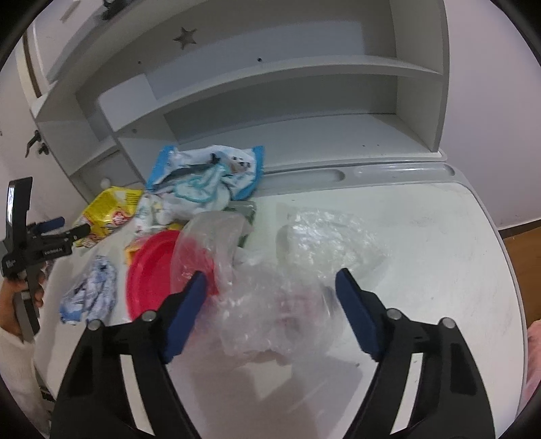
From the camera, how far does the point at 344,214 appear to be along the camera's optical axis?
195 millimetres

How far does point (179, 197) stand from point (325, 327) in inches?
6.76

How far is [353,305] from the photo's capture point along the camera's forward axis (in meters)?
0.090

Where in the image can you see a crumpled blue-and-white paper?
[91, 293]

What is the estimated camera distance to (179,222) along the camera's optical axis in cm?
20.8

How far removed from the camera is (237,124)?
1.254 ft

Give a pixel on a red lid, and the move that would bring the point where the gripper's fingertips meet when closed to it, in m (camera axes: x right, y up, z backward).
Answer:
[152,270], offset (-0.102, -0.004, -0.021)

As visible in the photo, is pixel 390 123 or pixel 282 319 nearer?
pixel 282 319

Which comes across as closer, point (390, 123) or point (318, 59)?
point (318, 59)

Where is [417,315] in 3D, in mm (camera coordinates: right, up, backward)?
(110, -71, -117)

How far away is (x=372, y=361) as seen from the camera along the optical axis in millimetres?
107

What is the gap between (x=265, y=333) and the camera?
0.118m

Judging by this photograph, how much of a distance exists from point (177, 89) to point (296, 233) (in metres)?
0.365

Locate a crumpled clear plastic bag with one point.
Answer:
[270, 297]

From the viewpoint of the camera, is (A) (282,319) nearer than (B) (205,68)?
Yes

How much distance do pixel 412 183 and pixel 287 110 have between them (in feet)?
0.859

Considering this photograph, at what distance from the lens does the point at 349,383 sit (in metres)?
0.101

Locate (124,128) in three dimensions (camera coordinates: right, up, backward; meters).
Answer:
(-0.228, 0.144, -0.234)

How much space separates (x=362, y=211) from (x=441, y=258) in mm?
93

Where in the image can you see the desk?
(456, 243)

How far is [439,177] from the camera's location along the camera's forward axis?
0.195 m
